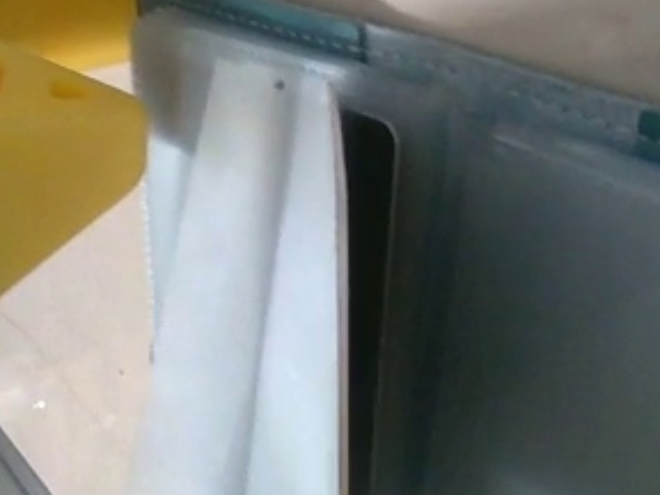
Which of these is closer to the viewer: the spot at pixel [12, 10] or the spot at pixel [409, 53]?

The spot at pixel [409, 53]

What's the distance to the spot at pixel [283, 42] from the camera position? A rough figure will do.

13 cm

How far from the camera would you say the spot at pixel [576, 24] is? A rough figure will do.

10 cm

Depth to the spot at pixel [216, 480], please. A rough figure will do.

15 cm

Which is farther away in this picture, the spot at pixel [156, 452] or the spot at pixel [576, 221]?

The spot at pixel [156, 452]

What's the distance between the spot at pixel [216, 480] and the spot at pixel [12, 10]? A rough figure will do.

9 cm

What's the 3D distance the spot at pixel [409, 53] to the spot at pixel [283, 42]? A rough figure will do.

2 cm

